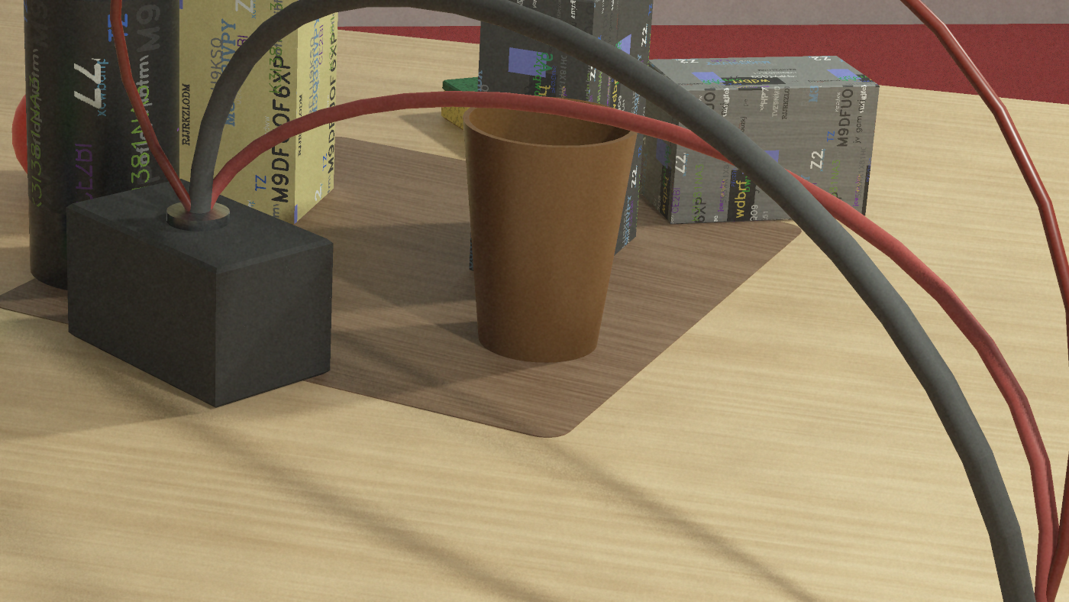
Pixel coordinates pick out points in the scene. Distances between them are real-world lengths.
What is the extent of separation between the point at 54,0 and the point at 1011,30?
3.782 meters

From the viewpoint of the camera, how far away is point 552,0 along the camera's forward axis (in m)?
1.178

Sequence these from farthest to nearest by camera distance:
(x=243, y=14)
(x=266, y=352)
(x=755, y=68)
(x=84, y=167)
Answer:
(x=755, y=68), (x=243, y=14), (x=84, y=167), (x=266, y=352)

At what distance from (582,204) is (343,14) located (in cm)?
339.8

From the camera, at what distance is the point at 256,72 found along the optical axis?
50.03 inches

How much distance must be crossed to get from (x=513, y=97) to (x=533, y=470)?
161mm

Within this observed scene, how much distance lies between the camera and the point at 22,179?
1.346 metres

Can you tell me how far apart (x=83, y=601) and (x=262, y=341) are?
208mm

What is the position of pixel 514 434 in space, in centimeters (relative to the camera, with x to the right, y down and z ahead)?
(-0.9, 6.0, 105.2)

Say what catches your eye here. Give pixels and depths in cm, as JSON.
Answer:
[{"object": "cup", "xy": [543, 228], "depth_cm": 109.8}]

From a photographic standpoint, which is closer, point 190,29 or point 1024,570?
point 1024,570

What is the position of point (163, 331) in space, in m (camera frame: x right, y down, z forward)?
(-0.169, 0.014, 1.072)

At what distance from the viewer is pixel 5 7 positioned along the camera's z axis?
170.9 cm

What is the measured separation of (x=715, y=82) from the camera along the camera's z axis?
52.04 inches

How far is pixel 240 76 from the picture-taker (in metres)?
1.062

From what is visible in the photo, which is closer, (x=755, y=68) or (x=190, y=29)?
(x=190, y=29)

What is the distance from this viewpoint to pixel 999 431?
108.4 centimetres

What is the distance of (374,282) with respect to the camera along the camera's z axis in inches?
48.04
